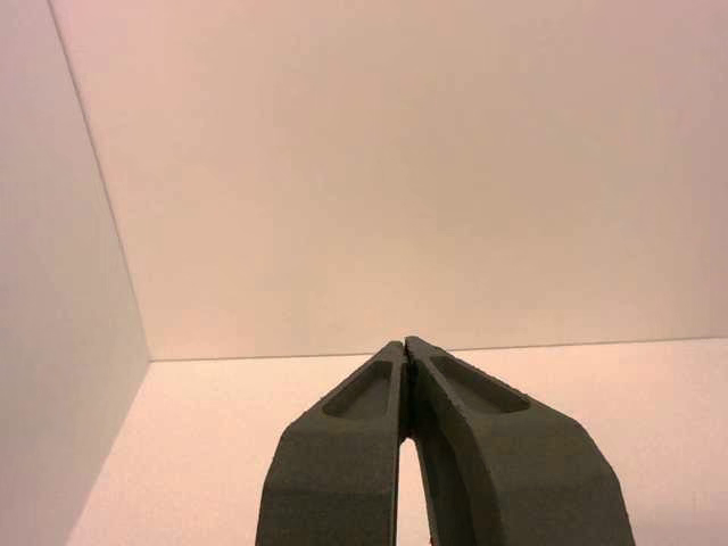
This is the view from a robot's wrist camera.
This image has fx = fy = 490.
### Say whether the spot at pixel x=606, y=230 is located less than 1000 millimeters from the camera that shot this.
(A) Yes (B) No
(A)

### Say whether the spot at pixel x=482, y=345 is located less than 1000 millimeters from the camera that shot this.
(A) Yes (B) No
(A)

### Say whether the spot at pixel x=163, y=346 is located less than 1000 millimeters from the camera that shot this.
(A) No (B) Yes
(B)

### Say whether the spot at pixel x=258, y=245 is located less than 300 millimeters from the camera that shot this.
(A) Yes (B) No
(B)

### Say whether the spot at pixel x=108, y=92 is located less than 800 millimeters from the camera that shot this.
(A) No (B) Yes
(B)

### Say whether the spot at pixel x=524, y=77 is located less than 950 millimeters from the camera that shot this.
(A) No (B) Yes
(B)

